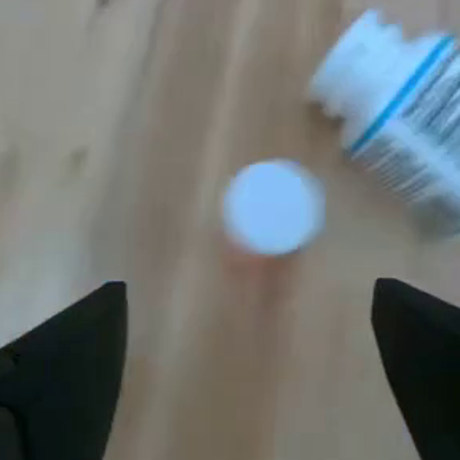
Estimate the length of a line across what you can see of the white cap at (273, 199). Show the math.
True size ~ 2.7 cm
Opposite edges: (273, 160), (273, 254)
Apparent size = 254 - 160 = 94 px
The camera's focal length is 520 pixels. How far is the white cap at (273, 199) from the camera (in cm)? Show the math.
Distance = focal length * true size / apparent size = 520 * 2.7 / 94 = 14.9 cm
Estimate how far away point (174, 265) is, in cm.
20.0
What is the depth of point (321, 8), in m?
0.23
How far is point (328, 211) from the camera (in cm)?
20.6
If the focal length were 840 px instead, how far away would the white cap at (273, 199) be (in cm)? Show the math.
Distance = focal length * true size / apparent size = 840 * 2.7 / 94 = 24.1 cm
